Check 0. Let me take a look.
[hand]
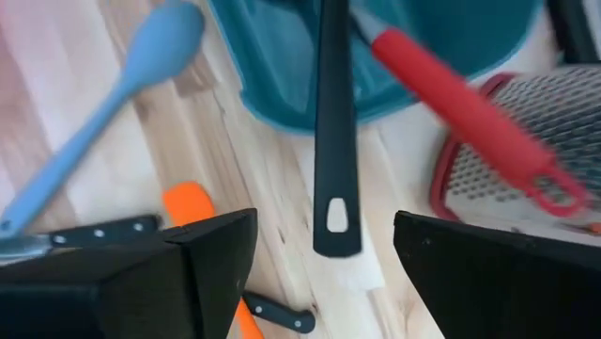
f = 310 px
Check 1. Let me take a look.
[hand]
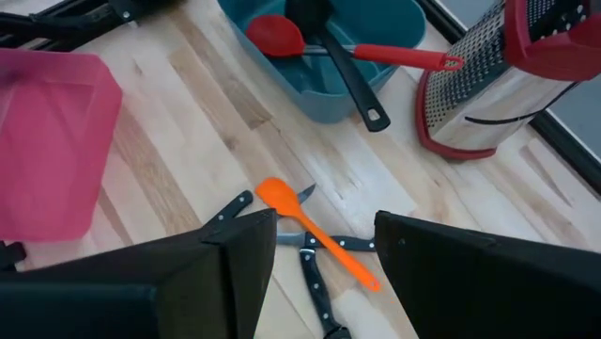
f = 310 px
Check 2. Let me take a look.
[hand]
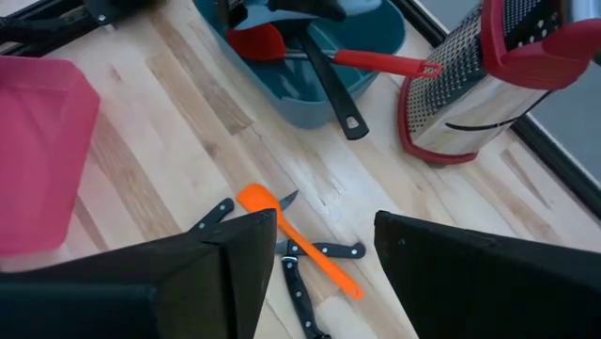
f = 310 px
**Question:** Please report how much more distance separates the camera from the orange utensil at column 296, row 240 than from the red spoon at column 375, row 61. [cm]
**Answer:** Approx. 6.5cm.

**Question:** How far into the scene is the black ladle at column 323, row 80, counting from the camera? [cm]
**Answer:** Approx. 35.4cm.

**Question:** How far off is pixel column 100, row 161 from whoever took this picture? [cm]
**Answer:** Approx. 43.9cm.

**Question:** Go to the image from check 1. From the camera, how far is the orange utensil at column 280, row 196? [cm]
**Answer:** Approx. 42.8cm.

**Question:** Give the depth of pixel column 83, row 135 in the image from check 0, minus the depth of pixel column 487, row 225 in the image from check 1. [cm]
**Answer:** -14.7cm.

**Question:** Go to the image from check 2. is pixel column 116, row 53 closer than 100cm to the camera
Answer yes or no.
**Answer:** Yes.

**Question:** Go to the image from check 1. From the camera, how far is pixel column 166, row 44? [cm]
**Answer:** Approx. 50.4cm.

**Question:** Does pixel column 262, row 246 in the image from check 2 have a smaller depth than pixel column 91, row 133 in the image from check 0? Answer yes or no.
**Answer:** Yes.

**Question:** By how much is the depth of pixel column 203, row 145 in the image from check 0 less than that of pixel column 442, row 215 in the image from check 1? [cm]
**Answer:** 13.9cm.

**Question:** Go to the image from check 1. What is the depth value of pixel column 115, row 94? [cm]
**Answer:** Approx. 45.2cm.

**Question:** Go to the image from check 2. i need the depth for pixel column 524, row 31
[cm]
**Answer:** Approx. 28.2cm.

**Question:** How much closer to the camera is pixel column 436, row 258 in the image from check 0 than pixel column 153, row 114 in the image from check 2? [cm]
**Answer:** 38.2cm.

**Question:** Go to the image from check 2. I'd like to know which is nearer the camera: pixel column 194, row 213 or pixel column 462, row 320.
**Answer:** Pixel column 462, row 320.

